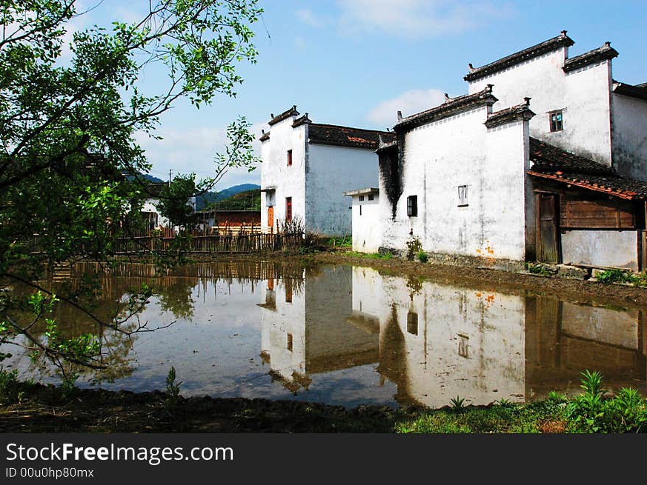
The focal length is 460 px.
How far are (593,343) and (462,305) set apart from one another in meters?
3.08

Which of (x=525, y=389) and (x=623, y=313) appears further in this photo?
(x=623, y=313)

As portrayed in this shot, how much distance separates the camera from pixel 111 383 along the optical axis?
16.6 feet

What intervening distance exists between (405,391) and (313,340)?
2361 mm

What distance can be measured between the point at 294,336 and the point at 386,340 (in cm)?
143

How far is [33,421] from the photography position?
3.59 m

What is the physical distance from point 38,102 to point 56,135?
16.2 inches

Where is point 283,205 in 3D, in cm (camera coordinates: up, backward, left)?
(203, -2500, 220)

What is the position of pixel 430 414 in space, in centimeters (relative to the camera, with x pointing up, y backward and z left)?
(-145, -383, -90)

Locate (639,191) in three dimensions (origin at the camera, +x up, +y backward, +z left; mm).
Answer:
(1150, -10236, -7104)

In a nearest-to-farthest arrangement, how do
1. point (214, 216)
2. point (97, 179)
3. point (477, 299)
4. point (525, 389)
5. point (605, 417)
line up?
1. point (605, 417)
2. point (97, 179)
3. point (525, 389)
4. point (477, 299)
5. point (214, 216)

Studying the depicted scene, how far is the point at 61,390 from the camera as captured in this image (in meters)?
4.19

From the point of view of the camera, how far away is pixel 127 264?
56.7 ft

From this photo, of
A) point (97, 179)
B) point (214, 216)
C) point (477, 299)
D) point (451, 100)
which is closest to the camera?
point (97, 179)

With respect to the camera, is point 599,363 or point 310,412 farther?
point 599,363

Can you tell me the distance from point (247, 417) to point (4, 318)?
207 cm

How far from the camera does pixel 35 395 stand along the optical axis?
433cm

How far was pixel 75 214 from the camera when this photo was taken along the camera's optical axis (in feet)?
10.8

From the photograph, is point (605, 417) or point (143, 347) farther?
point (143, 347)

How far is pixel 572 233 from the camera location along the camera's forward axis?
37.9 ft

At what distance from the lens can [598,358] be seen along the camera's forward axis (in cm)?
571

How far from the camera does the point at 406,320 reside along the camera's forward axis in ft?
26.6
